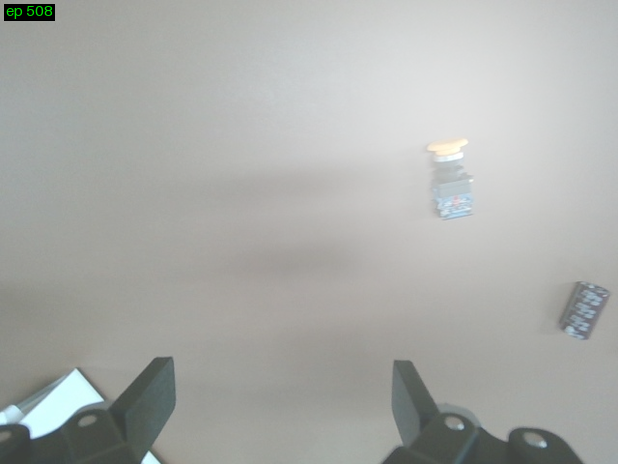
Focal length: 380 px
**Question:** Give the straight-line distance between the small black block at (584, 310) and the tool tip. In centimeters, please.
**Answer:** about 41.4 cm

